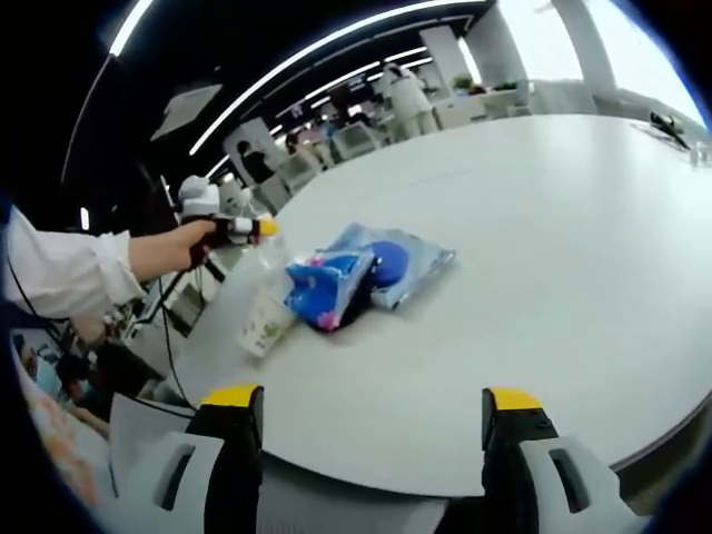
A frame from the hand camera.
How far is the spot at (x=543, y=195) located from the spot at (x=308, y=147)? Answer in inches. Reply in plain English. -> The segment joining the spot at (x=543, y=195) and the spot at (x=308, y=147) has a length of 115.2 inches.
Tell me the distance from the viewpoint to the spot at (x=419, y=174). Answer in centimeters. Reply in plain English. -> In camera coordinates, the spot at (x=419, y=174) has a depth of 56.4 centimeters.
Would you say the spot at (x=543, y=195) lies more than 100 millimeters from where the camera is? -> Yes.
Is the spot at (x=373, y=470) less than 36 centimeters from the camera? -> Yes.
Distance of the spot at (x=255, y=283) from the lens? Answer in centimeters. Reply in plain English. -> The z-distance from the camera to the spot at (x=255, y=283) is 50.9 centimeters.
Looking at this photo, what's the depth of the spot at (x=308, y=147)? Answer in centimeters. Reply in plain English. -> From the viewpoint of this photo, the spot at (x=308, y=147) is 258.7 centimeters away.
